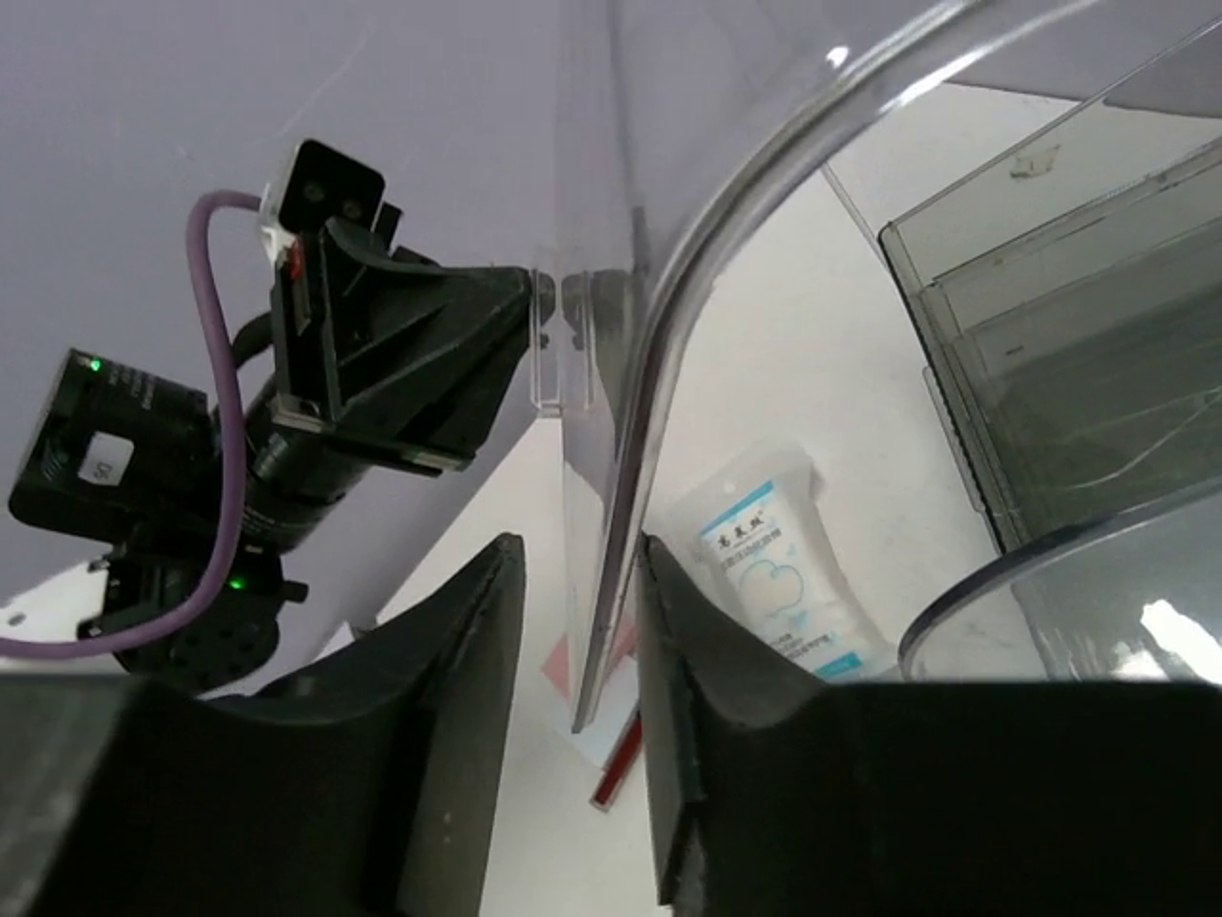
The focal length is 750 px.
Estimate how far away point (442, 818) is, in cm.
8.2
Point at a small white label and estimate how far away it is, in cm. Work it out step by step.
Location: (107, 455)
Opposite edges: (97, 483), (116, 435)
Size in the image = √((116 − 97)² + (483 − 435)²) = 52 px
Actual size ≈ 2.0 cm
Depth = focal length × actual size / size in the image = 750 × 2.0 / 52 = 28.8 cm
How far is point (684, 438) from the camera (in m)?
0.603
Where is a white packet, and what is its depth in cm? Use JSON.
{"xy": [779, 566], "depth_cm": 44.8}
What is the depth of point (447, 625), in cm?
9.7
